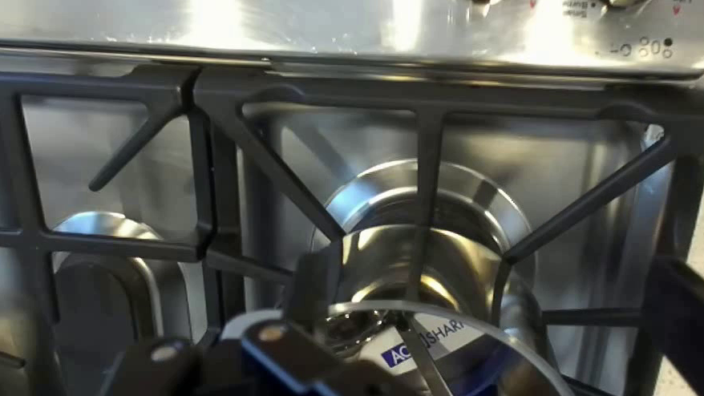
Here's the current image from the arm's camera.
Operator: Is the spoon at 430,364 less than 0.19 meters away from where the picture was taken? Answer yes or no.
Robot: no
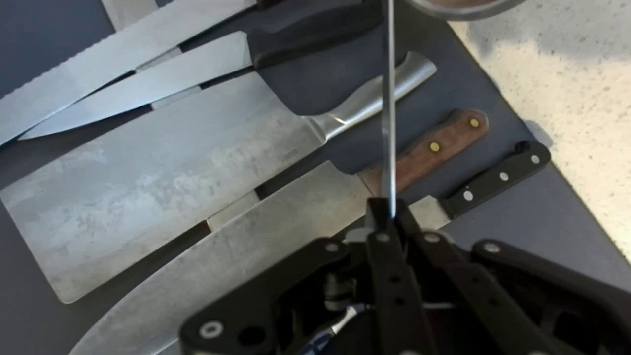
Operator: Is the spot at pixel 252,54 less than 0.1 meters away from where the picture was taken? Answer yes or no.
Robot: no
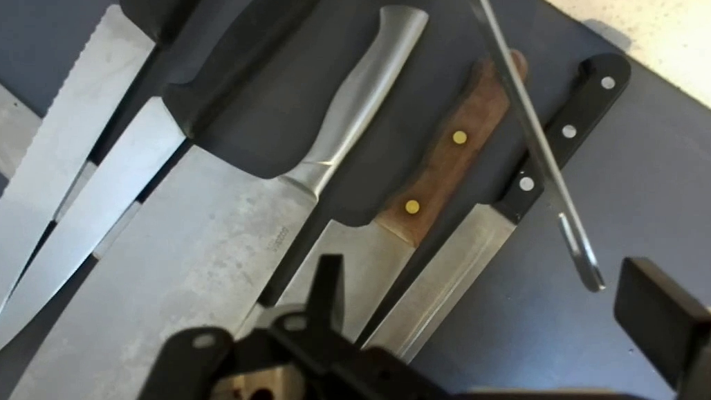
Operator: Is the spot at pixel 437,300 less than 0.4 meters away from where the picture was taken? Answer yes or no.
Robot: yes
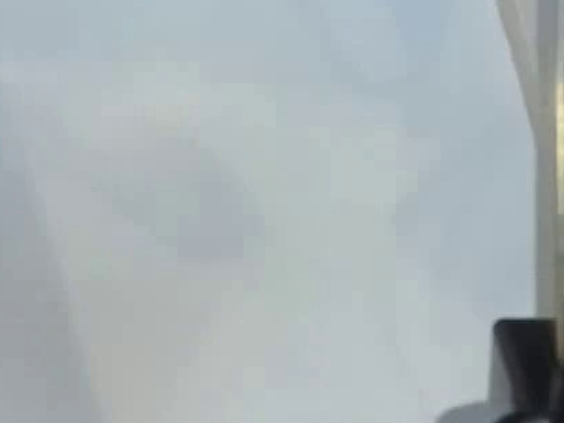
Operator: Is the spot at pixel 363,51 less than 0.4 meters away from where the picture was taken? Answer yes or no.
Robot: no
